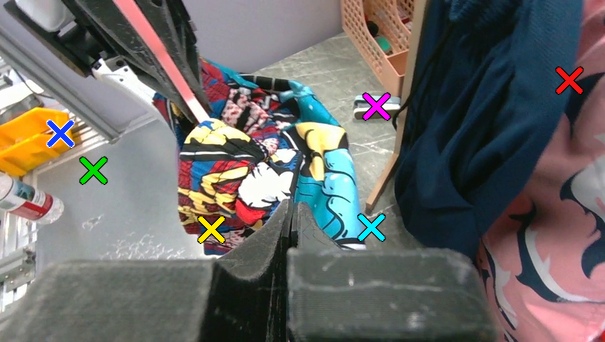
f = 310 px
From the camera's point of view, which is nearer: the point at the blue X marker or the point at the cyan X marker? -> the point at the cyan X marker
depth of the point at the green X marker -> approx. 74.9 cm
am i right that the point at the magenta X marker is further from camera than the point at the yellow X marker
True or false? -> true
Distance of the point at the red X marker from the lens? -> approx. 17.5 cm
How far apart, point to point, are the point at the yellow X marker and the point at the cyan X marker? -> approx. 44.0 cm
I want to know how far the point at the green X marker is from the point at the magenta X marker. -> approx. 69.3 cm
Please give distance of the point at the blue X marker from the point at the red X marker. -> approx. 97.9 cm
